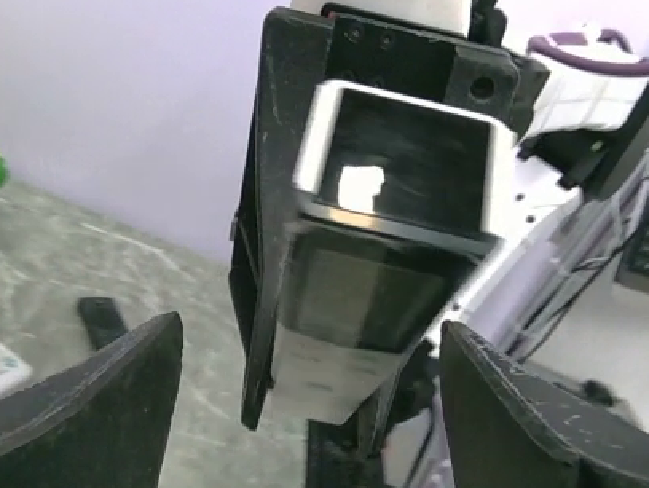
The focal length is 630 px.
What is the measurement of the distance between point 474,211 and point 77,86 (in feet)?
2.57

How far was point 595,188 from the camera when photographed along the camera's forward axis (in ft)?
1.71

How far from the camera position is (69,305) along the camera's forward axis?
631 mm

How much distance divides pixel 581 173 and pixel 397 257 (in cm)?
47.5

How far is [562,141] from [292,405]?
0.41 m

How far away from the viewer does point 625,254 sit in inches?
29.36

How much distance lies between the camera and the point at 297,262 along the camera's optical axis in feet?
0.33

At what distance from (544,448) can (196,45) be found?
75.2 centimetres

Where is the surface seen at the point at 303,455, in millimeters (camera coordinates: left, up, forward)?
(20, -205, 600)

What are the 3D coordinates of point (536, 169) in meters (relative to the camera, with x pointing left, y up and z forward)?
(-0.181, 0.063, 0.531)

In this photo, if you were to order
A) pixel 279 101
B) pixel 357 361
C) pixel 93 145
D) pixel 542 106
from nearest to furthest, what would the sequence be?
1. pixel 357 361
2. pixel 279 101
3. pixel 542 106
4. pixel 93 145

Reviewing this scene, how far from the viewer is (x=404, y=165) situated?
3.50 inches

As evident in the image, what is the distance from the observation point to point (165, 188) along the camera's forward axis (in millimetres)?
831

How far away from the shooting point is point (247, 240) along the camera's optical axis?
8.54 inches

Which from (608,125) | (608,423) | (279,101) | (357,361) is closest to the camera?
(608,423)

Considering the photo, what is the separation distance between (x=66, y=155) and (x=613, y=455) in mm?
837

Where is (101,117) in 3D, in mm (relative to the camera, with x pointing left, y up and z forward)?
(280, 159, 790)

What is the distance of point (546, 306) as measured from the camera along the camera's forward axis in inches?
33.94

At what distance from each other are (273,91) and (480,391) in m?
0.12

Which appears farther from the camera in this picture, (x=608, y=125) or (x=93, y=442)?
(x=608, y=125)

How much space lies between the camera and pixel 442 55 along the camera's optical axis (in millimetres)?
195

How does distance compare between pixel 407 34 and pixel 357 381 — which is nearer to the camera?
pixel 357 381

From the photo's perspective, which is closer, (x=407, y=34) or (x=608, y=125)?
(x=407, y=34)
